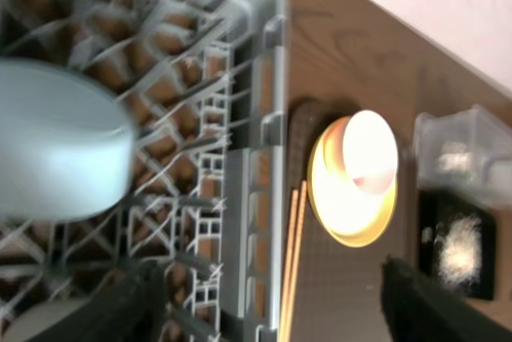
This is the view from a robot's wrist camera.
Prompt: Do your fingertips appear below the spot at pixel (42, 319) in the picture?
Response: no

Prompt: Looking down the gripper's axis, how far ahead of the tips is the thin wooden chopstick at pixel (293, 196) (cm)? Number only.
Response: 29.5

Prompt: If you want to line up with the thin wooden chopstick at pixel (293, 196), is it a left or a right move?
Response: right

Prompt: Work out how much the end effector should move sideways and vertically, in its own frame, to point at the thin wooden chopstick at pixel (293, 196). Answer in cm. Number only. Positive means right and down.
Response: 3.0, 16.3

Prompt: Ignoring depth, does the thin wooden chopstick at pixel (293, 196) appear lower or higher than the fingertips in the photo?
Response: higher

